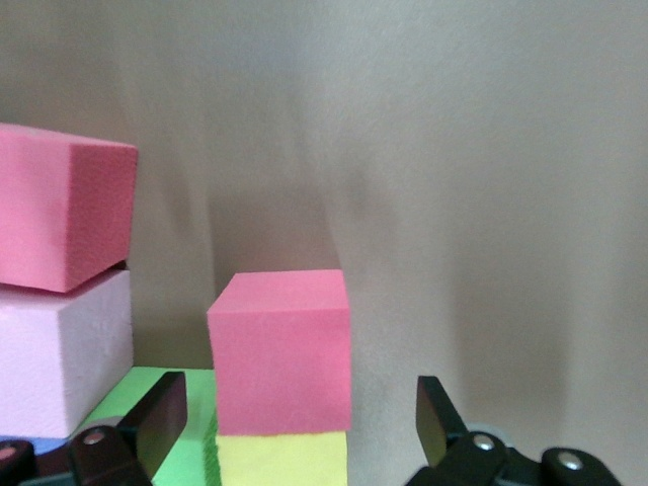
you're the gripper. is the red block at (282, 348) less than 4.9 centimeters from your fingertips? Yes.
